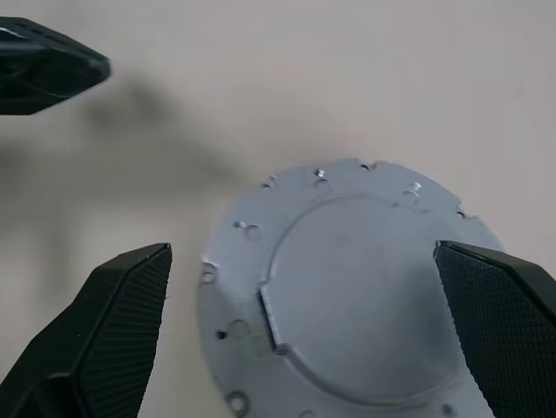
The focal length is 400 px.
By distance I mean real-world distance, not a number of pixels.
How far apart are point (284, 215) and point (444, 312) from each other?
0.152 ft

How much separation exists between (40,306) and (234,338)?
0.345 ft

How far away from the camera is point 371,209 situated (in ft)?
0.361

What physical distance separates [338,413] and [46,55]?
13.2 centimetres

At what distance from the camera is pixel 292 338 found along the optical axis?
91 millimetres

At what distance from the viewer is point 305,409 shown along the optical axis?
8.6cm

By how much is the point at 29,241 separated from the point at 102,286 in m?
0.129

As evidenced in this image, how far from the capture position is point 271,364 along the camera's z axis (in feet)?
0.291

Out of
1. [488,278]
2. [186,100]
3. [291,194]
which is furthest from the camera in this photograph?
[186,100]

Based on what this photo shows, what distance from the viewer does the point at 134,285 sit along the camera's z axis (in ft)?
0.245

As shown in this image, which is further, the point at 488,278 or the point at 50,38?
the point at 50,38

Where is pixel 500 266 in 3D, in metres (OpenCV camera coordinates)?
(0.043, 0.011, 0.079)

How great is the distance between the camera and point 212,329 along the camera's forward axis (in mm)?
94

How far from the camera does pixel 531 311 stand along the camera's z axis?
0.069 m

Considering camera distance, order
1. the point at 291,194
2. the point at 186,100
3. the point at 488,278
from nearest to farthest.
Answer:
the point at 488,278
the point at 291,194
the point at 186,100

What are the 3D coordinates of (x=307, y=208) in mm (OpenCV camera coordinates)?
(8, 0, 107)

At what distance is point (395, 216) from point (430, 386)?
0.043 meters

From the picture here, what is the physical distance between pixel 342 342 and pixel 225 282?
3.1cm

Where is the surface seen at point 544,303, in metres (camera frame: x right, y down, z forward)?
(0.044, 0.016, 0.068)

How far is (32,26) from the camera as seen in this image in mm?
124

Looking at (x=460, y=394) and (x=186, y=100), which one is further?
(x=186, y=100)

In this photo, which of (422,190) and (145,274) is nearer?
(145,274)

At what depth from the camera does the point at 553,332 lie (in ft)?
0.211
